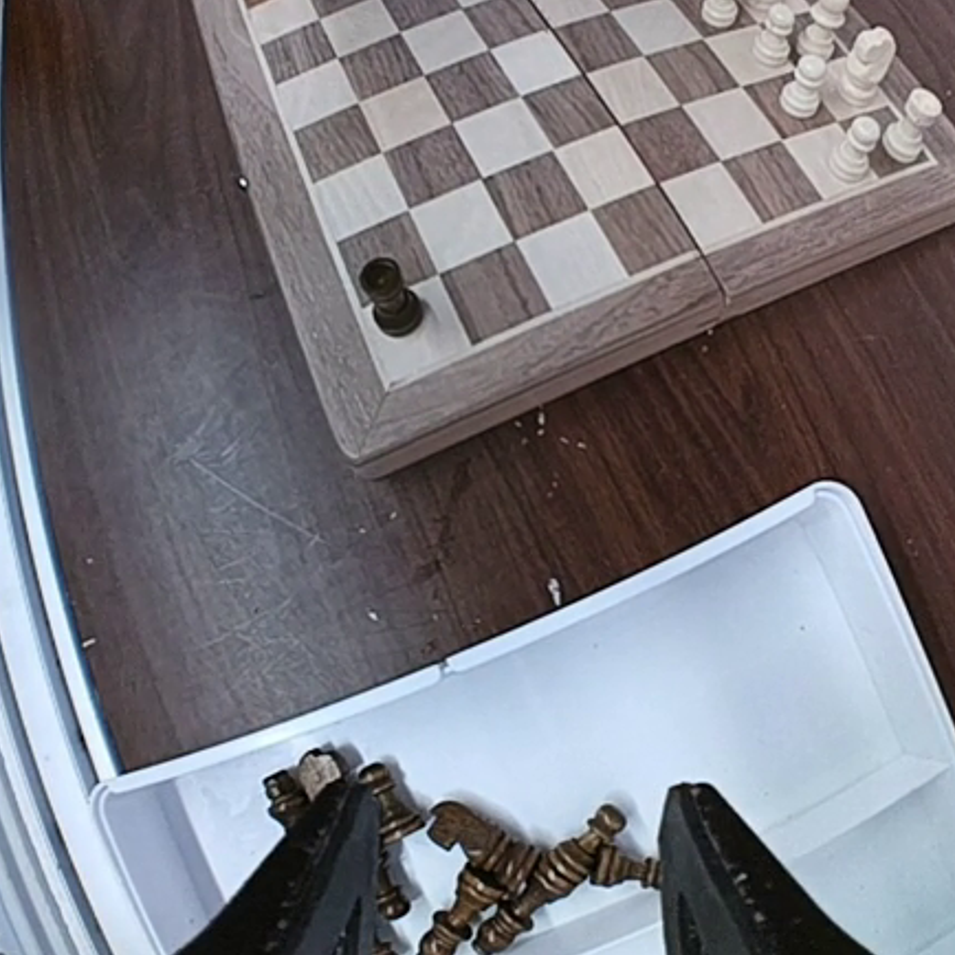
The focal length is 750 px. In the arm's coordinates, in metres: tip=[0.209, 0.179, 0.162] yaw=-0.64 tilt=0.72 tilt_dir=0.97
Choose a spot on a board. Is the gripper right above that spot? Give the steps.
Board: pixel (498, 102)
Where the gripper would land: (537, 727)
Offset right in the picture: about -0.007 m
Offset up in the picture: about 0.233 m
Picture right, in the arm's axes = (cos(yaw), sin(yaw)) = (cos(-0.64), sin(-0.64)) = (0.802, -0.597)
Picture up, in the arm's axes = (-sin(yaw), cos(yaw)) = (0.597, 0.802)
Move = offset right * picture right + offset up * picture up = -0.007 * (0.802, -0.597) + 0.233 * (0.597, 0.802) = (0.133, 0.191) m
Target = tip + move = (0.209, 0.179) + (0.133, 0.191) = (0.342, 0.370) m
Distance to move = sqrt(0.133^2 + 0.191^2) = 0.233 m
Lined up (within 0.02 m)? 0.233 >= 0.02, so no
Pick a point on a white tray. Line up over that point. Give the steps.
White tray: pixel (755, 667)
Where the gripper would land: (537, 727)
Offset right in the picture: about 0.075 m
Offset up in the picture: about 0.016 m
Picture right, in the arm's axes = (cos(yaw), sin(yaw)) = (cos(-0.64), sin(-0.64)) = (0.802, -0.597)
Picture up, in the arm's axes = (-sin(yaw), cos(yaw)) = (0.597, 0.802)
Move = offset right * picture right + offset up * picture up = 0.075 * (0.802, -0.597) + 0.016 * (0.597, 0.802) = (0.070, -0.032) m
Target = tip + move = (0.209, 0.179) + (0.070, -0.032) = (0.279, 0.147) m
Distance to move = sqrt(0.070^2 + (-0.032)^2) = 0.077 m
Lined up to begin with (within 0.02 m)? 0.077 >= 0.02, so no
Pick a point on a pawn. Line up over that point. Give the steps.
Pawn: pixel (850, 166)
Where the gripper would land: (537, 727)
Offset right in the picture: about 0.127 m
Offset up in the picture: about 0.194 m
Picture right, in the arm's axes = (cos(yaw), sin(yaw)) = (cos(-0.64), sin(-0.64)) = (0.802, -0.597)
Picture up, in the arm's axes = (-sin(yaw), cos(yaw)) = (0.597, 0.802)
Move = offset right * picture right + offset up * picture up = 0.127 * (0.802, -0.597) + 0.194 * (0.597, 0.802) = (0.218, 0.080) m
Target = tip + move = (0.209, 0.179) + (0.218, 0.080) = (0.427, 0.259) m
Distance to move = sqrt(0.218^2 + 0.080^2) = 0.232 m
Lined up to begin with (within 0.02 m)? 0.232 >= 0.02, so no
